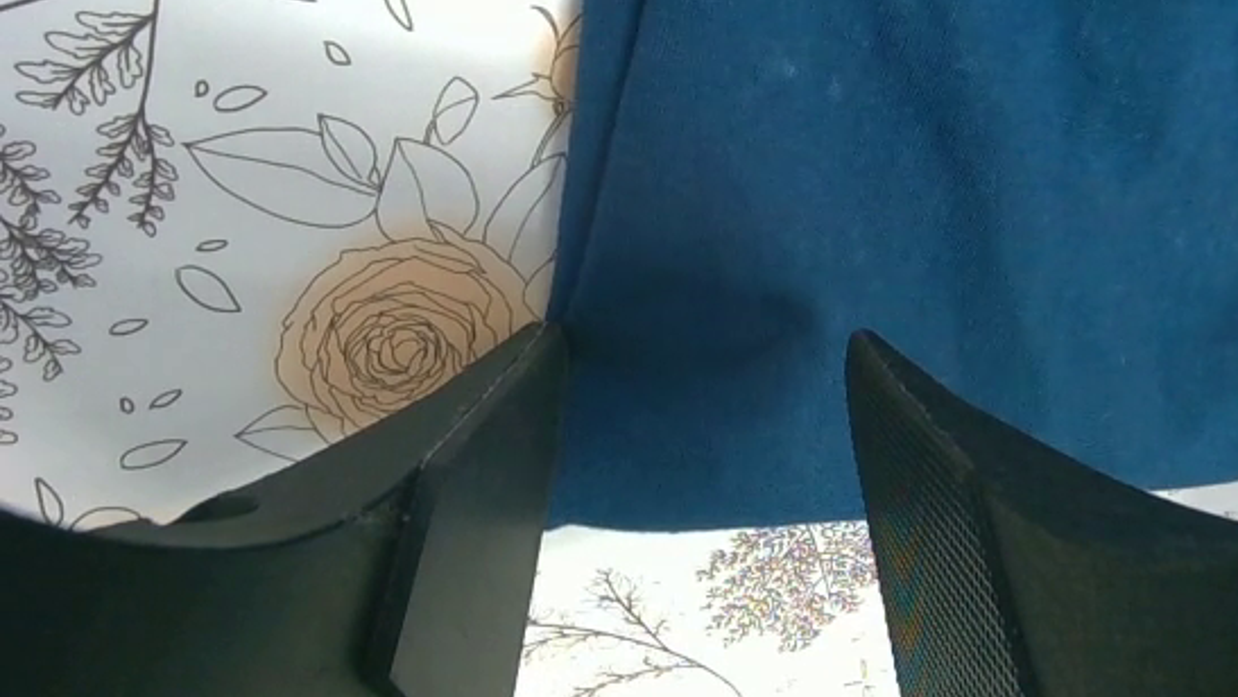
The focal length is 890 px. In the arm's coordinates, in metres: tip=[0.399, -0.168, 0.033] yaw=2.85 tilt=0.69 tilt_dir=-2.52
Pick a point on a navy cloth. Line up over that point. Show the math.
Navy cloth: at (1019, 10)
Where the gripper would land: (686, 335)
Error right in the image ≈ 0.060 m
Error up in the image ≈ 0.053 m
Image right, in the arm's axes = (cos(yaw), sin(yaw)) = (cos(2.85), sin(2.85)) = (-0.958, 0.287)
Image up, in the arm's axes = (-sin(yaw), cos(yaw)) = (-0.287, -0.958)
Move = error right × image right + error up × image up = 0.060 × (-0.958, 0.287) + 0.053 × (-0.287, -0.958) = (-0.073, -0.034) m
New position = tip + move = (0.399, -0.168) + (-0.073, -0.034) = (0.326, -0.202) m
Distance to move = √((-0.073)² + (-0.034)²) = 0.081 m
Lined up already (within 0.02 m)? 0.081 ≥ 0.02, so no
